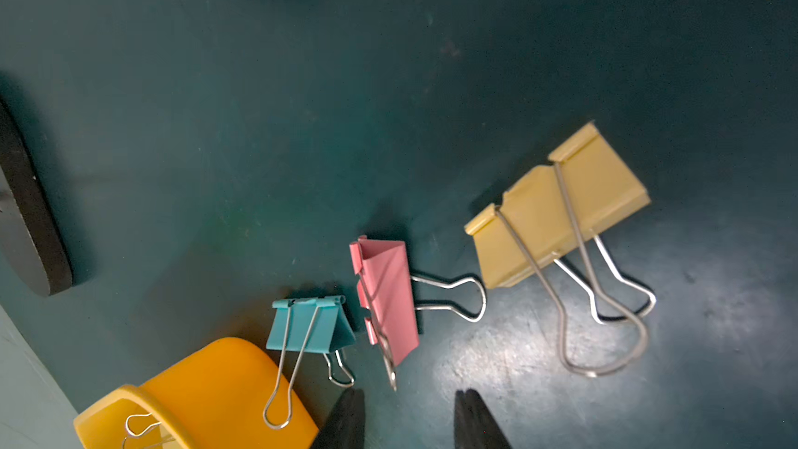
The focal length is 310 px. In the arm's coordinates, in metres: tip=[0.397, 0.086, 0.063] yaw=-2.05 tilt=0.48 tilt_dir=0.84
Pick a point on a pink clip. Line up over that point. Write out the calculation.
Pink clip: at (390, 297)
Spot straight below the gripper: (404, 408)
Gap right in the image ≈ -0.026 m
Gap up in the image ≈ 0.008 m
Image right, in the arm's axes = (cos(yaw), sin(yaw)) = (cos(-2.05), sin(-2.05)) = (-0.461, -0.887)
Image up, in the arm's axes = (-sin(yaw), cos(yaw)) = (0.887, -0.461)
Move = gap right × image right + gap up × image up = -0.026 × (-0.461, -0.887) + 0.008 × (0.887, -0.461) = (0.019, 0.019) m
Goal = tip + move = (0.397, 0.086) + (0.019, 0.019) = (0.416, 0.105) m
Length of the move = √(0.019² + 0.019²) = 0.027 m
Lined up before moving (within 0.02 m)? 0.027 ≥ 0.02, so no
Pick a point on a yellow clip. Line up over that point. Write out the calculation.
Yellow clip: at (553, 206)
Spot straight below the gripper: (404, 408)
Gap right in the image ≈ 0.031 m
Gap up in the image ≈ 0.055 m
Image right, in the arm's axes = (cos(yaw), sin(yaw)) = (cos(-2.05), sin(-2.05)) = (-0.461, -0.887)
Image up, in the arm's axes = (-sin(yaw), cos(yaw)) = (0.887, -0.461)
Move = gap right × image right + gap up × image up = 0.031 × (-0.461, -0.887) + 0.055 × (0.887, -0.461) = (0.034, -0.053) m
Goal = tip + move = (0.397, 0.086) + (0.034, -0.053) = (0.431, 0.033) m
Length of the move = √(0.034² + (-0.053)²) = 0.063 m
Lined up before moving (within 0.02 m)? 0.063 ≥ 0.02, so no
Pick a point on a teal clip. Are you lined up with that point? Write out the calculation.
Teal clip: at (309, 323)
Spot straight below the gripper: (404, 408)
Gap right in the image ≈ -0.076 m
Gap up in the image ≈ -0.020 m (measured in the arm's xy plane; from this camera angle, the point appears above the landing spot)
Image right, in the arm's axes = (cos(yaw), sin(yaw)) = (cos(-2.05), sin(-2.05)) = (-0.461, -0.887)
Image up, in the arm's axes = (-sin(yaw), cos(yaw)) = (0.887, -0.461)
Move = gap right × image right + gap up × image up = -0.076 × (-0.461, -0.887) + (-0.020) × (0.887, -0.461) = (0.017, 0.077) m
Goal = tip + move = (0.397, 0.086) + (0.017, 0.077) = (0.414, 0.163) m
Length of the move = √(0.017² + 0.077²) = 0.079 m
Lined up (within 0.02 m)? 0.079 ≥ 0.02, so no
